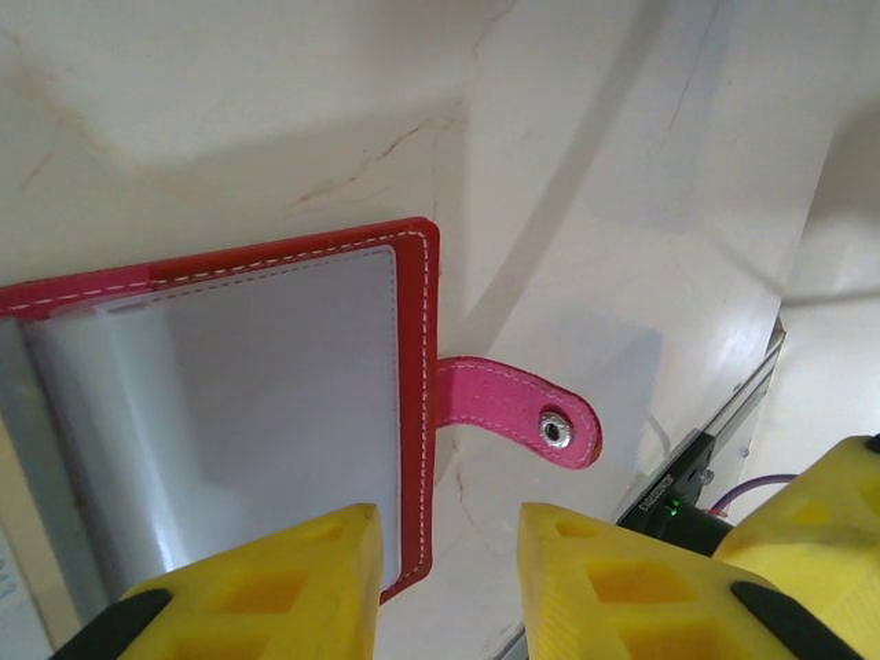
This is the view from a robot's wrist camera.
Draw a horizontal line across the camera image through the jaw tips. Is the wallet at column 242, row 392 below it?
No.

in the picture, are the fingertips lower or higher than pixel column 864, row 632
In the picture, the fingertips appear higher than pixel column 864, row 632.

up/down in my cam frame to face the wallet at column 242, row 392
Going by the hand-eye camera, the hand must shift toward the wallet up.

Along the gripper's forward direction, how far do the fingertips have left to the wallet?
To be level with the wallet, the gripper must still advance 1.2 centimeters.

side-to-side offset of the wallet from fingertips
Measured left/right from the fingertips, the wallet sits 3.7 centimeters left.

